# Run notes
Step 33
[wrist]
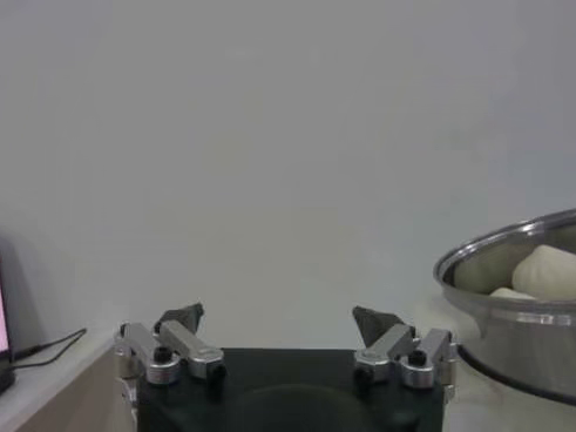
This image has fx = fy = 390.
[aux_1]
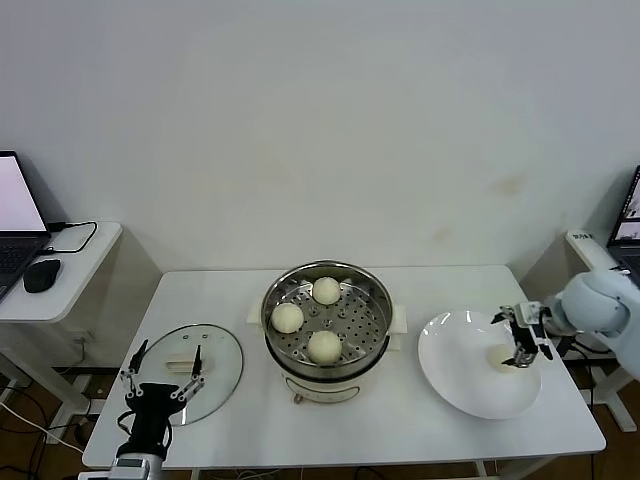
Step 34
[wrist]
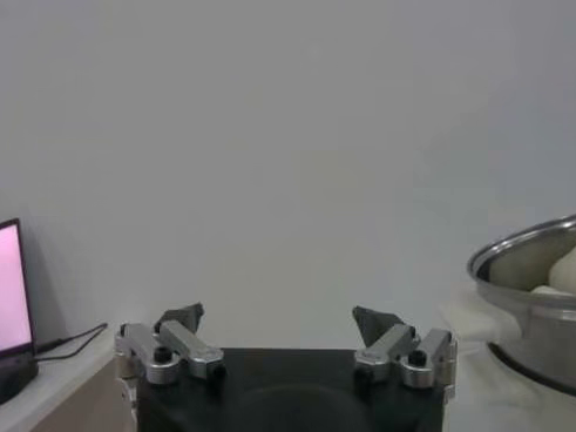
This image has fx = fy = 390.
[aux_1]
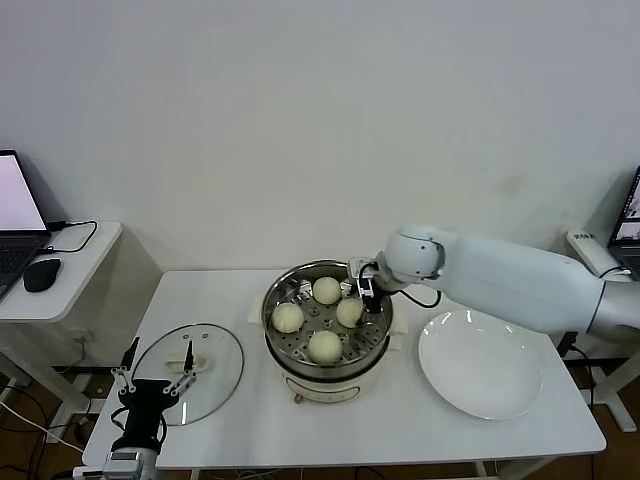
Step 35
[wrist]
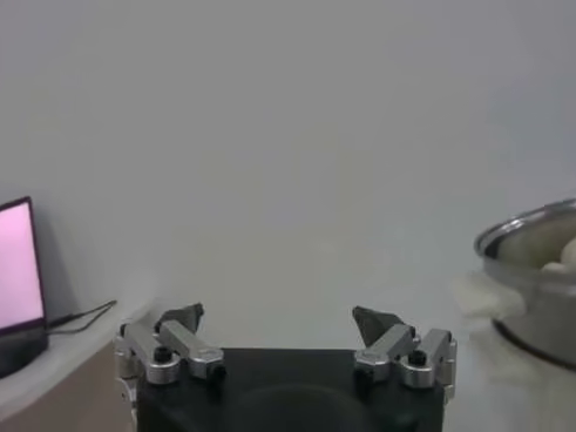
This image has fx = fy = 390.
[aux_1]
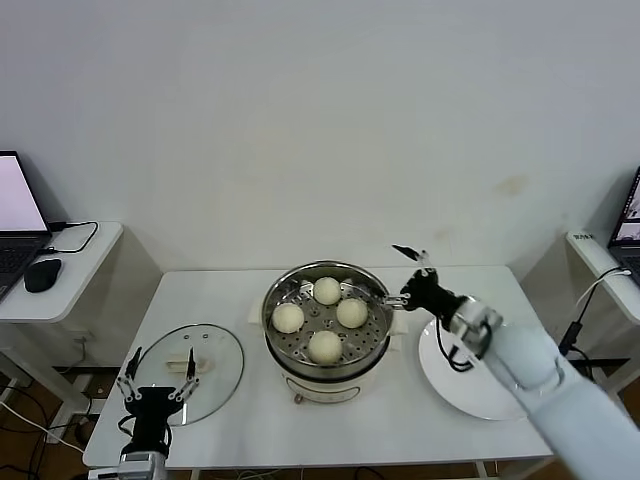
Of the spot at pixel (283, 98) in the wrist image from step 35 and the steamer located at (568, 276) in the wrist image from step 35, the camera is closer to the steamer located at (568, 276) in the wrist image from step 35.
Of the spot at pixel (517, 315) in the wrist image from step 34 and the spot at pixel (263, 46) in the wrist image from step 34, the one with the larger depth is the spot at pixel (263, 46) in the wrist image from step 34.
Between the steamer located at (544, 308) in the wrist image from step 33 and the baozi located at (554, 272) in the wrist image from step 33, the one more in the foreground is the steamer.
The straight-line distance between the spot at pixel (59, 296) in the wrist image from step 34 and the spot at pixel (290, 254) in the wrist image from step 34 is 44.0 centimetres.
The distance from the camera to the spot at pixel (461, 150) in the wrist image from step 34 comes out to 64.3 centimetres.
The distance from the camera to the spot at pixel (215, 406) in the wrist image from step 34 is 12.7 centimetres.
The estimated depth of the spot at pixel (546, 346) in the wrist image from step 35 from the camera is 28.9 centimetres.
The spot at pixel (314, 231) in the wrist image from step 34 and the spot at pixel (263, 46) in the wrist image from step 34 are 32.6 centimetres apart.
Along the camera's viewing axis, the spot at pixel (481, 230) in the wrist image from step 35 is 63.9 centimetres out.
